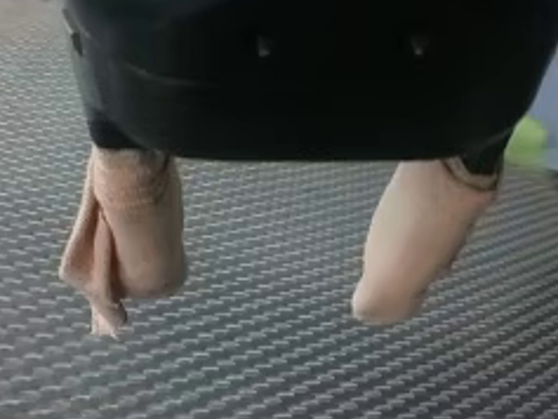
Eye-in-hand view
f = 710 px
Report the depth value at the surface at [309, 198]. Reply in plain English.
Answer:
The depth of the surface at [309, 198] is 759 millimeters.
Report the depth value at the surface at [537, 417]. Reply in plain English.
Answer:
The depth of the surface at [537, 417] is 614 millimeters.
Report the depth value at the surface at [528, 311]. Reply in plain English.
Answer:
The depth of the surface at [528, 311] is 738 millimeters.
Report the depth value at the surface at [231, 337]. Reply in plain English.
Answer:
The depth of the surface at [231, 337] is 557 millimeters.
